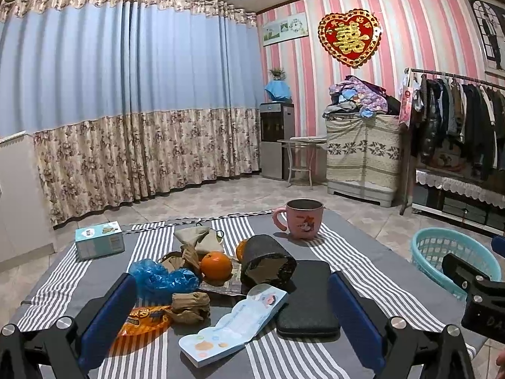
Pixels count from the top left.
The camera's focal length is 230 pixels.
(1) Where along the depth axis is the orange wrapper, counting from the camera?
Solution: ~9.8 inches
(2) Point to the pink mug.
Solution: (302, 219)
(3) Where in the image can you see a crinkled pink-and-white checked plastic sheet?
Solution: no crinkled pink-and-white checked plastic sheet in this image
